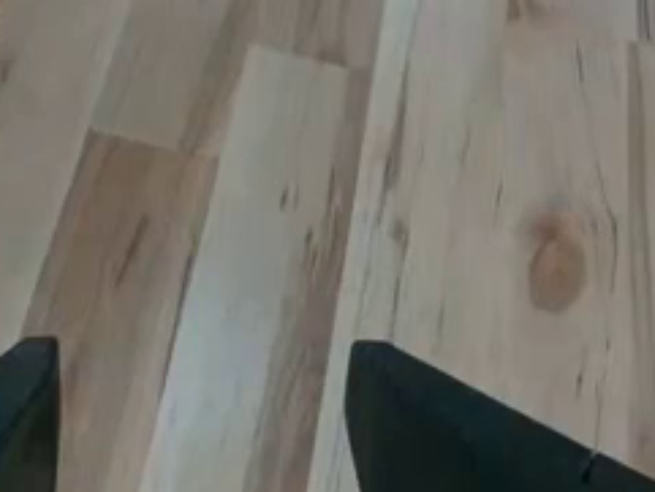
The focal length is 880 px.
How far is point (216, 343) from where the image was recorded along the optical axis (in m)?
0.25

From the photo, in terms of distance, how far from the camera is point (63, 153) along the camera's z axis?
0.27 meters

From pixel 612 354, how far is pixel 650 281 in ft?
0.10

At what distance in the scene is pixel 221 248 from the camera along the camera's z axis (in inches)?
10.53

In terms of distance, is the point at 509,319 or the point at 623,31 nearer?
the point at 509,319

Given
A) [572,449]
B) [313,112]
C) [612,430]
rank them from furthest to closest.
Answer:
1. [313,112]
2. [612,430]
3. [572,449]

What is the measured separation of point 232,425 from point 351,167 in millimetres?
94

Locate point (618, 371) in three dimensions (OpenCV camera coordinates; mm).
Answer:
(83, 37, 282)

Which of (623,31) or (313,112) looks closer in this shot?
(313,112)

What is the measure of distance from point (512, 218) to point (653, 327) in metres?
0.05

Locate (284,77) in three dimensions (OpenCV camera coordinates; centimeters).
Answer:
(-1.5, -5.7, 30.1)

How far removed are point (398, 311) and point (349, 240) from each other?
26 mm

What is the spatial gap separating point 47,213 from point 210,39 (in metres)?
0.09

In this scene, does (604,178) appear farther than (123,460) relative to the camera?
Yes

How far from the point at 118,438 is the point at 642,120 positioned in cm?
20.9

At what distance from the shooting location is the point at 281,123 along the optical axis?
0.29 metres

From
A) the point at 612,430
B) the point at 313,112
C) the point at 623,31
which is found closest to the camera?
the point at 612,430

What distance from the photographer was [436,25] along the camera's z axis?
1.068 ft

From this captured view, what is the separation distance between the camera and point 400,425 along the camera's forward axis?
9.4 cm

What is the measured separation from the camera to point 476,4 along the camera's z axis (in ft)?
1.10

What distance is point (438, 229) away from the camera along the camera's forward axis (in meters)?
0.29

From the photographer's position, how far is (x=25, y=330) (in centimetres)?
24.1

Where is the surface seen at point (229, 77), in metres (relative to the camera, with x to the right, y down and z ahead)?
(-0.033, -0.057, 0.295)
